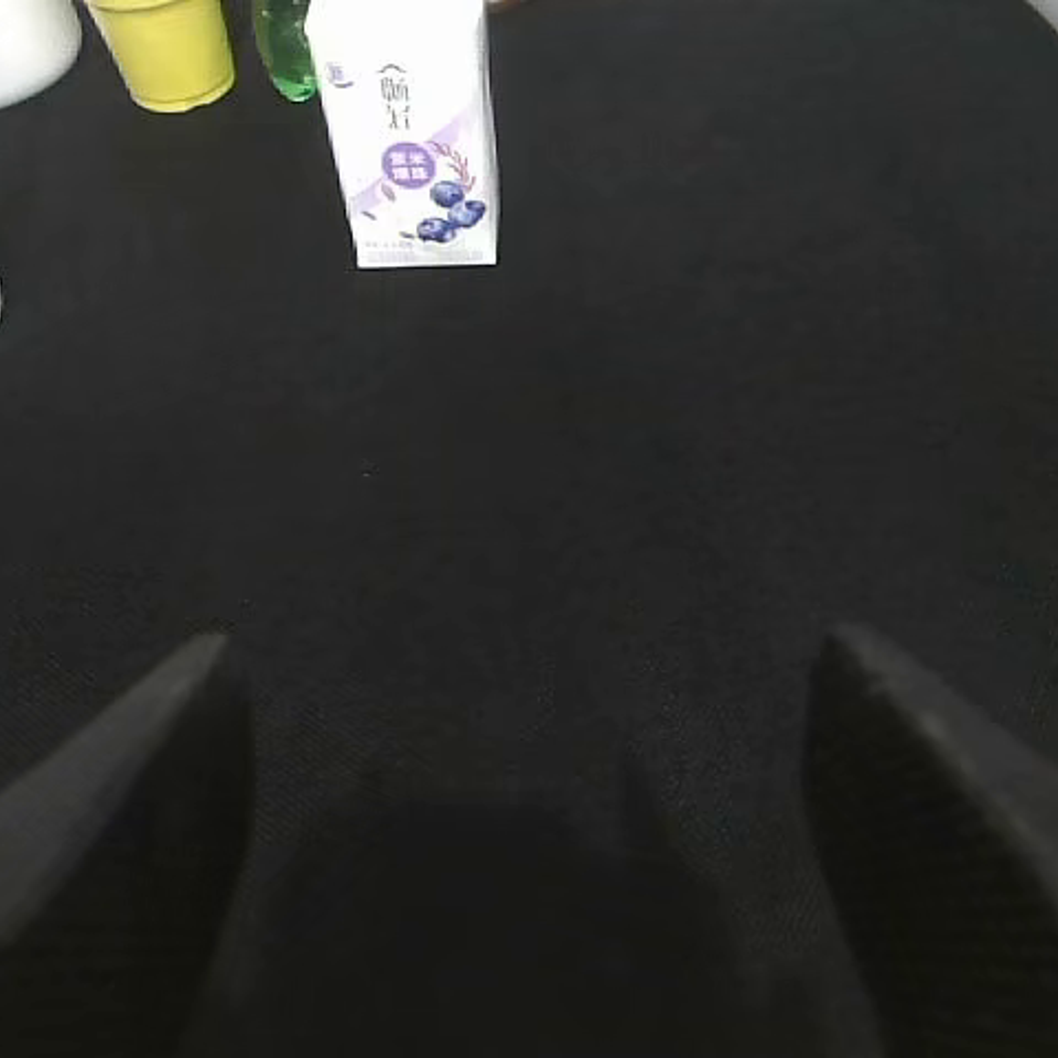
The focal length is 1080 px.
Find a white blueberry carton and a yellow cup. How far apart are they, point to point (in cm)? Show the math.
White blueberry carton: pixel (406, 135), depth ≈ 36.0 cm
Yellow cup: pixel (164, 47), depth ≈ 44.7 cm
Gap across the image ≈ 12.7 cm
Depth gap = 44.7 - 36.0 = 8.7 cm
Distance = √(gap across the image² + depth gap²) = √(12.7² + 8.7²) = 15.4 cm
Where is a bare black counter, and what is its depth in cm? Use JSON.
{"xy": [759, 395], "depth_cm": 35.5}
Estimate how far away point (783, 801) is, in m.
0.276
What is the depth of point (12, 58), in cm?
45.7
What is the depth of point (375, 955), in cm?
25.8
